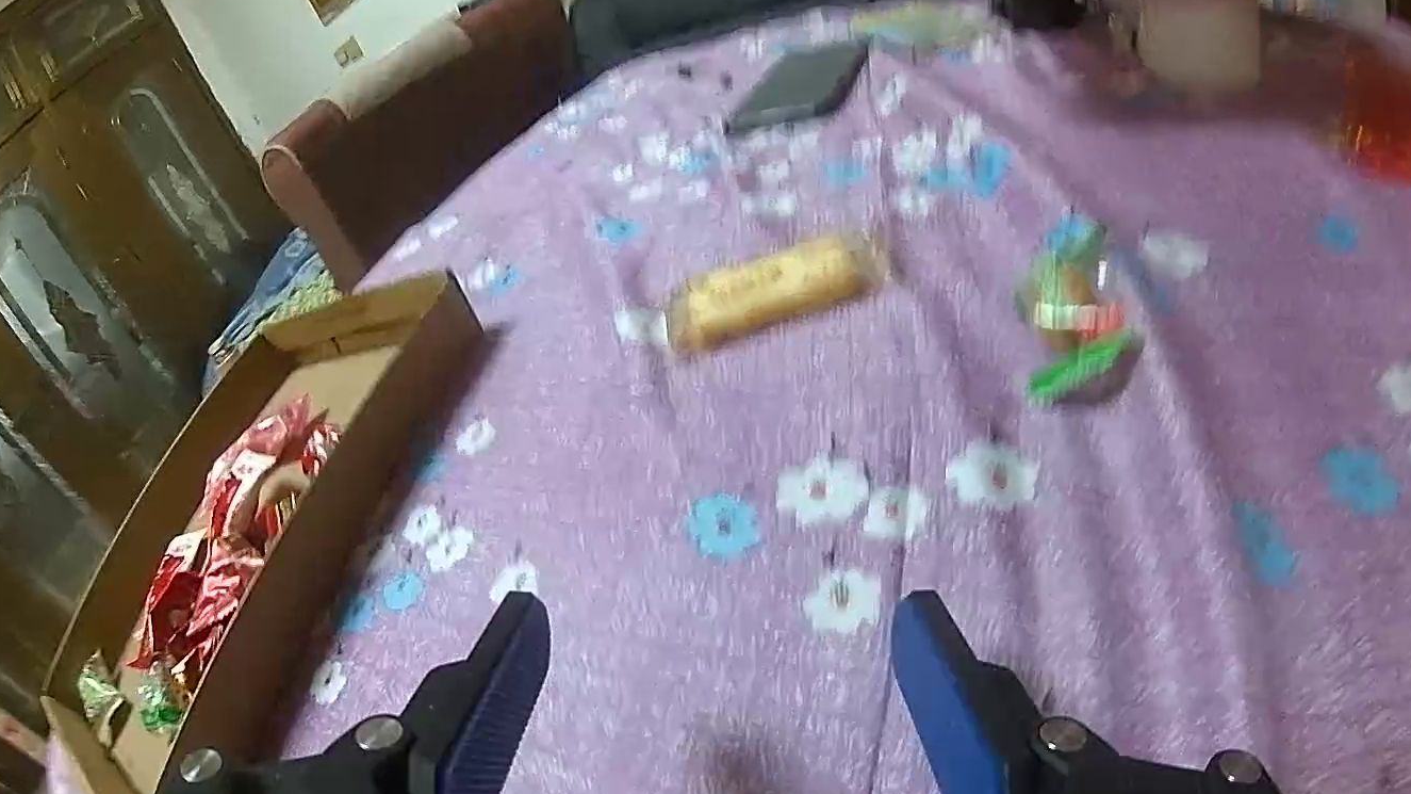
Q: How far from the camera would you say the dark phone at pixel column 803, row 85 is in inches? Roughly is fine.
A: 16 inches.
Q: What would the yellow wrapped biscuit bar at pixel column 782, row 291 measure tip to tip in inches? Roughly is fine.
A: 4 inches.
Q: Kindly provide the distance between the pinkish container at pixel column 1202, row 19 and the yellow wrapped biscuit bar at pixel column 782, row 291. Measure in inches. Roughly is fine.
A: 12 inches.
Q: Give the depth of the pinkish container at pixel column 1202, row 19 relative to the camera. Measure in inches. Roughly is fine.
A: 9 inches.
